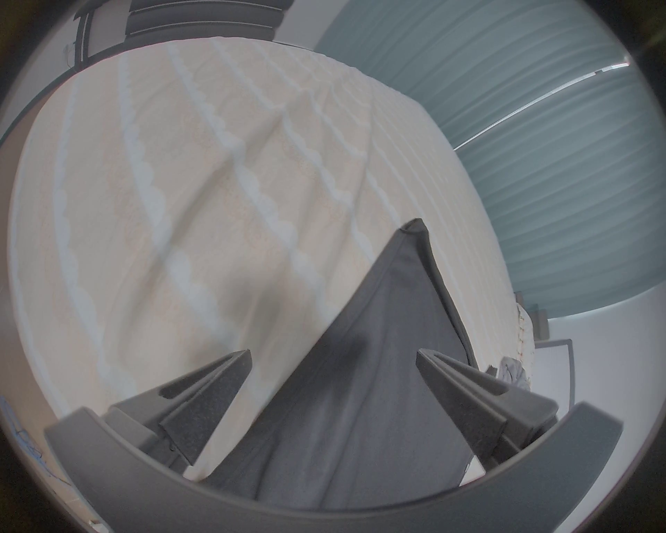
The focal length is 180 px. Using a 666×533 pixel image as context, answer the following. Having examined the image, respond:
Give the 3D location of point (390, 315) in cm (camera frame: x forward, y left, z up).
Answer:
(17.0, -5.8, -5.0)

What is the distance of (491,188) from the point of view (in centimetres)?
96.0

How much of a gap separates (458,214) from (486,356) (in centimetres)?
37.4

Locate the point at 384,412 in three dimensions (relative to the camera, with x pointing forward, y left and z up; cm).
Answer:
(14.0, -5.1, -14.2)

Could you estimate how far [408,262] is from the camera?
8.02 inches

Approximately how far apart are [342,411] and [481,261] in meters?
0.57

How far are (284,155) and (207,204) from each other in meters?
0.09

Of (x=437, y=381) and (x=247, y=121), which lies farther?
(x=247, y=121)

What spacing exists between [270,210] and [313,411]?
0.16 meters

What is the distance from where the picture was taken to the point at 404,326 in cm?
17.8

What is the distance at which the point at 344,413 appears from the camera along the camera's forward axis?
12.1cm

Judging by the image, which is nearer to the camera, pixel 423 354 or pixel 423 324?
pixel 423 354

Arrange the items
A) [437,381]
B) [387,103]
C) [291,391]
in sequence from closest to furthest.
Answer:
1. [437,381]
2. [291,391]
3. [387,103]

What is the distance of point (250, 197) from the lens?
126 millimetres

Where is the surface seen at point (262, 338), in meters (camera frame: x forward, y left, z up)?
(0.109, 0.046, -0.048)

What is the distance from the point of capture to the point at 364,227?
0.606 feet

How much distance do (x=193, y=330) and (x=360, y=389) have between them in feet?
0.44

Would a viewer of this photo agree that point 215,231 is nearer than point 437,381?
No

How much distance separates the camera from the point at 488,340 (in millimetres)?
362

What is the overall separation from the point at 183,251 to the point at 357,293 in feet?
0.45

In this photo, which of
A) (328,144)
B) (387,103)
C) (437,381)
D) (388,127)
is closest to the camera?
(437,381)

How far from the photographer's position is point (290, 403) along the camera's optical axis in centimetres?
10.4

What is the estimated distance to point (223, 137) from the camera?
0.12m
